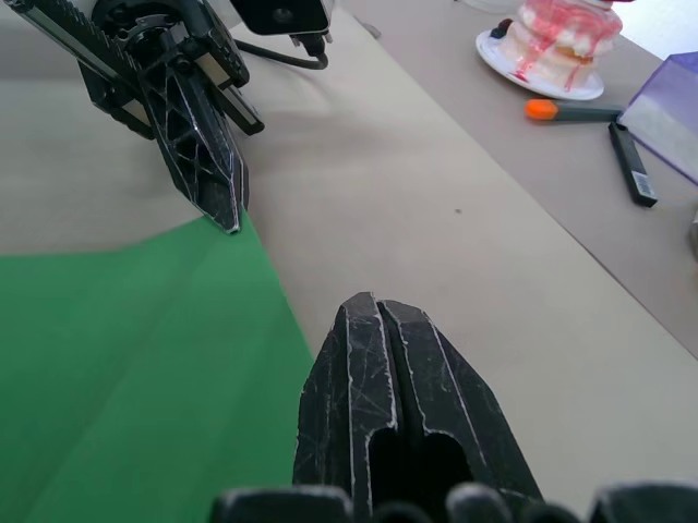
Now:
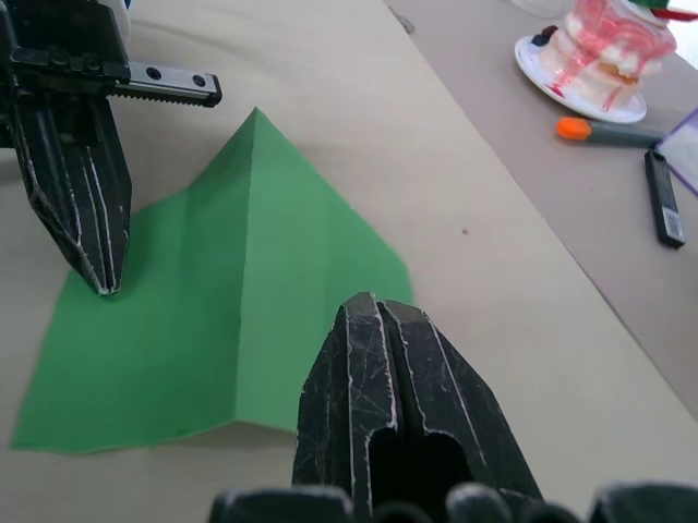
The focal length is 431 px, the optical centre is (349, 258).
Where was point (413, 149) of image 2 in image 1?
[399, 143]
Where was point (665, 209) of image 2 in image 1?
[635, 173]
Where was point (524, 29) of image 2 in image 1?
[479, 25]
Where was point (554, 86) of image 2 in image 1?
[518, 73]
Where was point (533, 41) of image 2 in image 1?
[492, 35]
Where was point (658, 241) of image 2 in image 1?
[632, 202]
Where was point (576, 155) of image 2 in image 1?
[547, 133]
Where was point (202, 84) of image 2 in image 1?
moved
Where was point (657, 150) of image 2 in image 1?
[618, 122]
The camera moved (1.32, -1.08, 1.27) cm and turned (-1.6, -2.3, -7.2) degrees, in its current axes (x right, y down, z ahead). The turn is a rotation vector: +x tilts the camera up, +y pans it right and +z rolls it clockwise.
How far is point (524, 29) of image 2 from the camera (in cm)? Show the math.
Same point in image 1: (479, 25)
Lens distortion: small
With the camera's turn undone = (479, 25) rotated by (1.6, 2.3, 7.2) degrees = (530, 26)
Disparity in x = 530 − 524 = 6 px, too small to triangulate
Depth ≈ 44.1 cm
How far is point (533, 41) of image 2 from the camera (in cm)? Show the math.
Same point in image 1: (492, 35)
Lens distortion: small
With the camera's turn undone = (492, 35) rotated by (1.6, 2.3, 7.2) degrees = (542, 37)
Disparity in x = 542 − 533 = 9 px, too small to triangulate
Depth ≈ 38.8 cm
